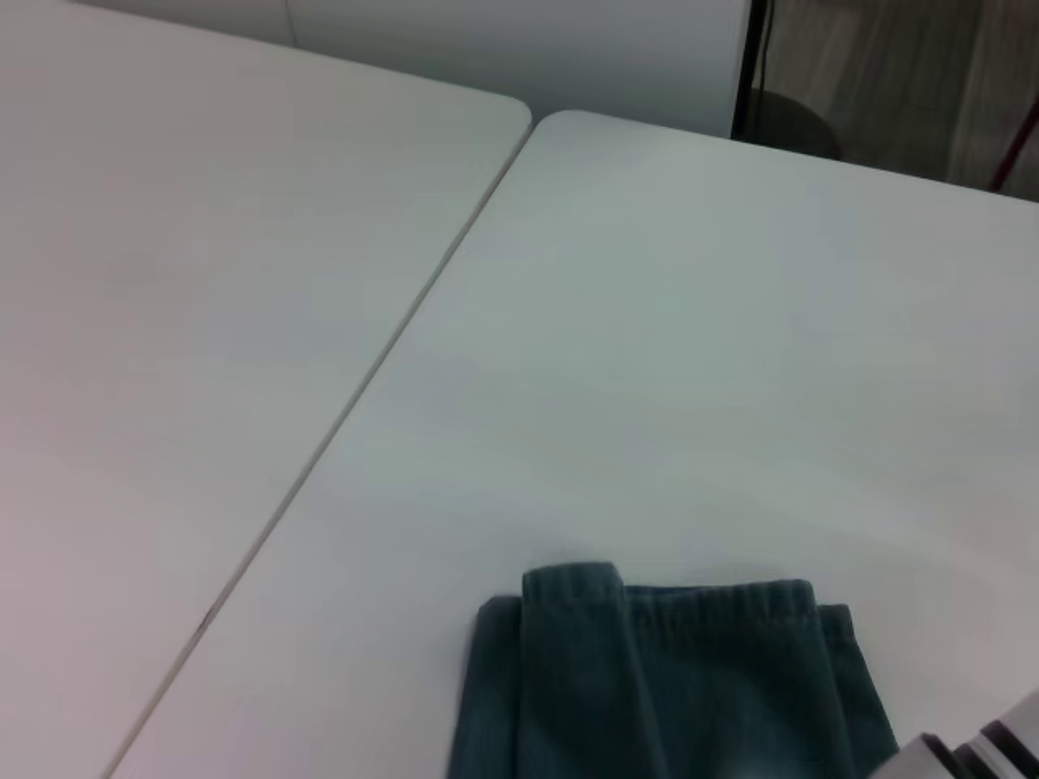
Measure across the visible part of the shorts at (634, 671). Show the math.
Actual size ≈ 19.1 cm
Edge pixels: (465, 671), (867, 671)
Size in the image = 867 − 465 = 402 px
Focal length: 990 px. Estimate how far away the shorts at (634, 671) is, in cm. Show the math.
Depth = focal length × actual size ÷ size in the image = 990 × 19.1 ÷ 402 = 47.0 cm
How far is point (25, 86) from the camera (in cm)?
83.9
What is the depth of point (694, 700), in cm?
47.4
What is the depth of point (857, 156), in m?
1.697
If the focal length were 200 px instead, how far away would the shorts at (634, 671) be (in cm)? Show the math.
Depth = focal length × actual size ÷ size in the image = 200 × 19.1 ÷ 402 = 9.5 cm
